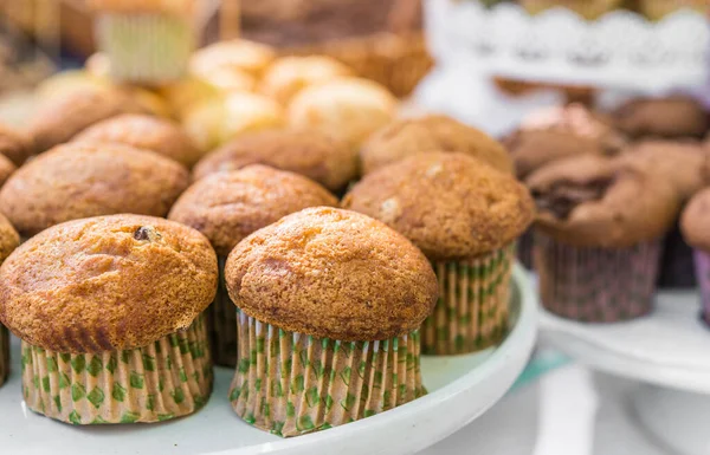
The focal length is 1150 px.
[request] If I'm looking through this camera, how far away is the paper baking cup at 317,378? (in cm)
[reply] 37.8 cm
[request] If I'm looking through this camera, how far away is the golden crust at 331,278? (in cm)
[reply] 36.9 cm
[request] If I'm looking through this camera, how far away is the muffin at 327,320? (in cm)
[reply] 36.5 cm
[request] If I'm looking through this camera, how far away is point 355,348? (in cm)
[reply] 37.6 cm
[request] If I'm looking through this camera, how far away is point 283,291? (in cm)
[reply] 36.8 cm
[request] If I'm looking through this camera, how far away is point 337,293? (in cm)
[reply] 36.7 cm
